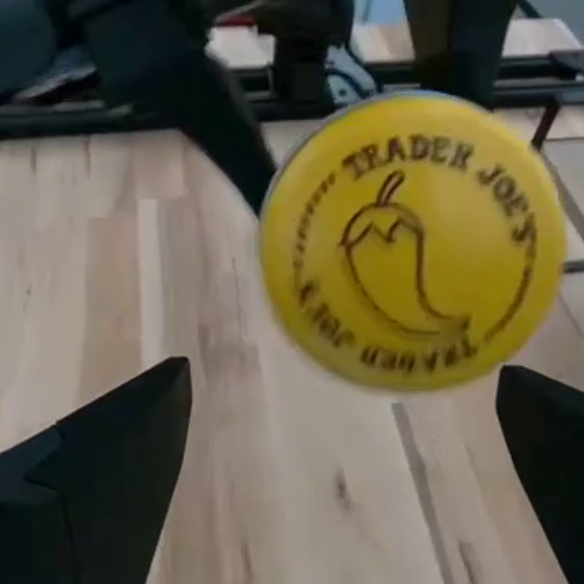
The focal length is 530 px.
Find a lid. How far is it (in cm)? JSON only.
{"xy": [414, 222], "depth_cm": 8.1}
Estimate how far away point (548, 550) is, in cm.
34.6
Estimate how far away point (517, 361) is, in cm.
42.6
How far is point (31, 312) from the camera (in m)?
0.419
